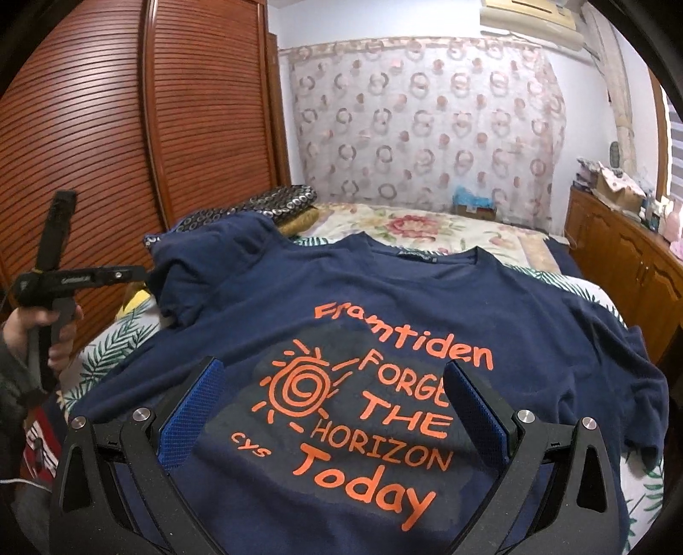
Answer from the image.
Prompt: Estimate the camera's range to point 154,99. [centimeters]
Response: 55.6

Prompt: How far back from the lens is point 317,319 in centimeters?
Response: 25.2

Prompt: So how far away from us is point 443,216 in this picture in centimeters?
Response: 129.6

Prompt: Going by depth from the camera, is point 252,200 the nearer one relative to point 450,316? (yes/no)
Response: No

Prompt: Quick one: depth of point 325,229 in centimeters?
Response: 120.3

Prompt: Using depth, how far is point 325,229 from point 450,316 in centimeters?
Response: 101.2

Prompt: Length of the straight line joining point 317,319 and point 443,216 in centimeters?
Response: 126.8

